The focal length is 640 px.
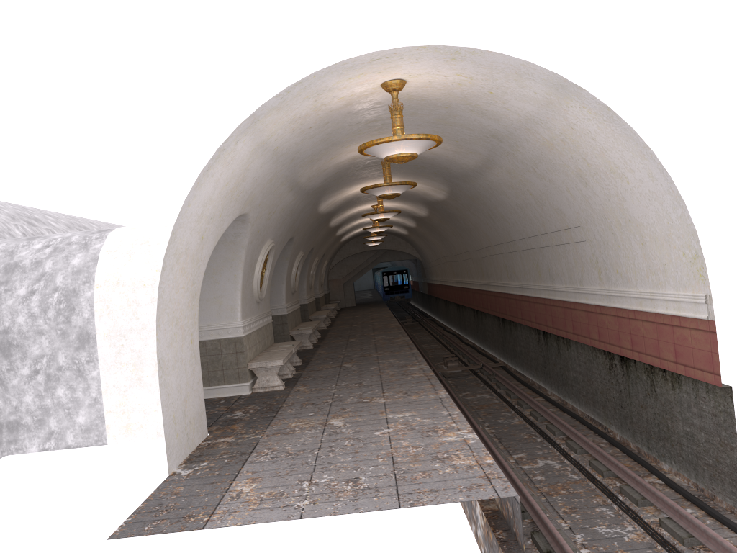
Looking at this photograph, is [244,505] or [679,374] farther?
[679,374]

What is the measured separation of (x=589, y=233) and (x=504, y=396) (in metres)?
5.16

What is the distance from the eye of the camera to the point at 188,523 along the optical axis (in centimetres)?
499

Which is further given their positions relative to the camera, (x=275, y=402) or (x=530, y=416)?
(x=530, y=416)

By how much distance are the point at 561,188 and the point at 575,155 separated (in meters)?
1.31

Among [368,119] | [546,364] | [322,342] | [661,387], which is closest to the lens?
[661,387]

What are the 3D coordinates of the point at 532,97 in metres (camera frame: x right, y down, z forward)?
(1.87, -2.03, 7.26)

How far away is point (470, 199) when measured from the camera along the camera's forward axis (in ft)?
47.6

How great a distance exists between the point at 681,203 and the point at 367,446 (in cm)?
406

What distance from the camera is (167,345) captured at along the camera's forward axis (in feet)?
22.0

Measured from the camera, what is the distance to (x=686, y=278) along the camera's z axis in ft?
22.4

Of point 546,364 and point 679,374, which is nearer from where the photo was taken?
point 679,374

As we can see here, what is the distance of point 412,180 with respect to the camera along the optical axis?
1528 centimetres

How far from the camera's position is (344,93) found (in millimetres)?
7490

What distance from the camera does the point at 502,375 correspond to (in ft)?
47.3

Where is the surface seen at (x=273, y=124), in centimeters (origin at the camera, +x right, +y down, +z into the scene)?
(-107, -171, 721)

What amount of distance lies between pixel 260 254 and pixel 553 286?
5.45m

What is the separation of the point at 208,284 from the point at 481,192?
5.94 m

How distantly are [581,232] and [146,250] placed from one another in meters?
6.23

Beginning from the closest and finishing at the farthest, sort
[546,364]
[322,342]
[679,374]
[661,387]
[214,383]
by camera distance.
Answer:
[679,374], [661,387], [214,383], [546,364], [322,342]

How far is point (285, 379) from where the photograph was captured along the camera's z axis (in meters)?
11.9

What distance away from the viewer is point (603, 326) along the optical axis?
948 cm

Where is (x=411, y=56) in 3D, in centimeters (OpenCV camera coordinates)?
(45, -230, 667)
